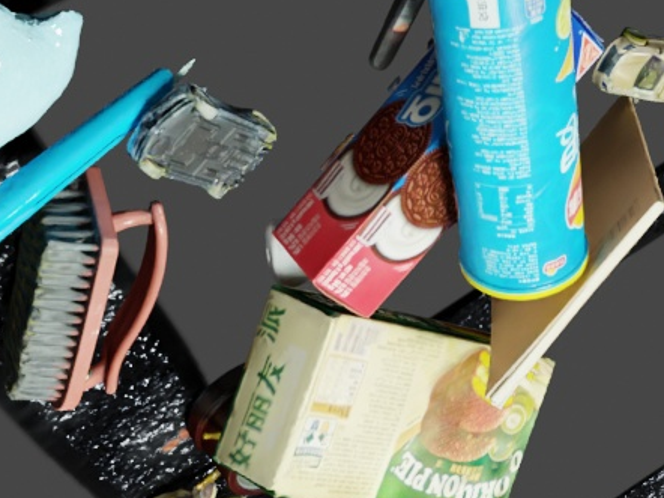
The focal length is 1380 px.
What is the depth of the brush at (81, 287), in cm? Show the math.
Opposite edges: (97, 168), (42, 404)
Real size across the line of sight ≈ 12.7 cm
Size in pixels = √((97 − 42)² + (404 − 168)²) = 242 px
Depth = focal length × real size ÷ size in pixels = 1380 × 12.7 ÷ 242 = 72.4 cm
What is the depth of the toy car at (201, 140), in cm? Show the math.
Opposite edges: (141, 118), (256, 168)
Real size across the line of sight ≈ 6.4 cm
Size in pixels = √((256 − 141)² + (168 − 118)²) = 125 px
Depth = focal length × real size ÷ size in pixels = 1380 × 6.4 ÷ 125 = 70.7 cm
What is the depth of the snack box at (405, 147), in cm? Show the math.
Opposite edges: (576, 13), (325, 299)
Real size across the line of sight ≈ 21.3 cm
Size in pixels = √((576 − 325)² + (299 − 13)²) = 381 px
Depth = focal length × real size ÷ size in pixels = 1380 × 21.3 ÷ 381 = 77.1 cm
